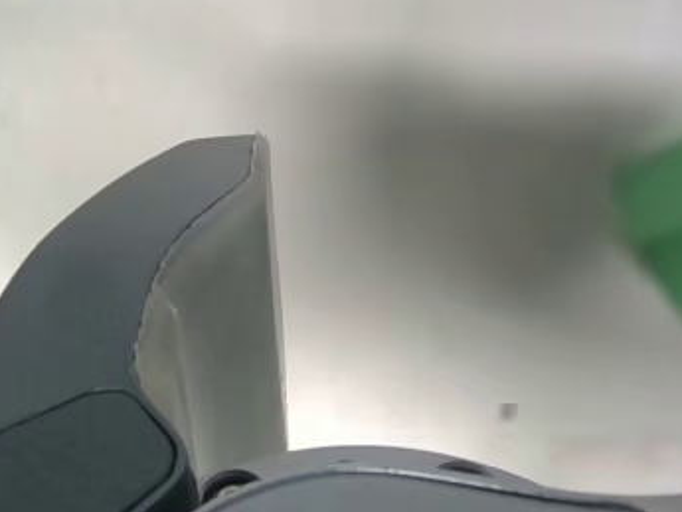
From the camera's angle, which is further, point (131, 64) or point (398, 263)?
point (398, 263)

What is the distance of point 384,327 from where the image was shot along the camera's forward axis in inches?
12.81

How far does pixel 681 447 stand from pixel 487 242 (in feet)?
0.452

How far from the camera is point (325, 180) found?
28.3 cm

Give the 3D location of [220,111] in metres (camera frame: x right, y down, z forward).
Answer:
(-0.043, -0.051, 0.269)

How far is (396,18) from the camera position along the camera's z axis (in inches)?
9.47

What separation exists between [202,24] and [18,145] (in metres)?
0.095

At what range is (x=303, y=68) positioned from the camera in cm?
25.5

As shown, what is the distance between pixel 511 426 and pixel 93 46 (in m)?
0.238

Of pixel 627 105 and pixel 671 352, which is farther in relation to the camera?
pixel 671 352

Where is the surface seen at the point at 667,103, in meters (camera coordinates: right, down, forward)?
(0.101, -0.048, 0.250)

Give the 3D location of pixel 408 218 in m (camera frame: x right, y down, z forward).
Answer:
(0.024, -0.014, 0.289)

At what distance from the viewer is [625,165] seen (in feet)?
0.870

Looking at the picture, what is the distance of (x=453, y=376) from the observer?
339mm

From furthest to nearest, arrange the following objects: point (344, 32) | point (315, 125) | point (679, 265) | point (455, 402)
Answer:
1. point (455, 402)
2. point (679, 265)
3. point (315, 125)
4. point (344, 32)

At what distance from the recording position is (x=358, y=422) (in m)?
0.366

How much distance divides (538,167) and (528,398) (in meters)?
0.117

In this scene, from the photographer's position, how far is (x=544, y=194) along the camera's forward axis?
27.6 cm

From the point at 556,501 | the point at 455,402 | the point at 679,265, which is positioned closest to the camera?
the point at 556,501

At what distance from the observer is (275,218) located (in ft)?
0.971

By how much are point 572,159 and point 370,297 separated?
9.6cm

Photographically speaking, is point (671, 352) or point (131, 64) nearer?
point (131, 64)

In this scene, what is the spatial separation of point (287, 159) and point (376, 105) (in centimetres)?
3.9
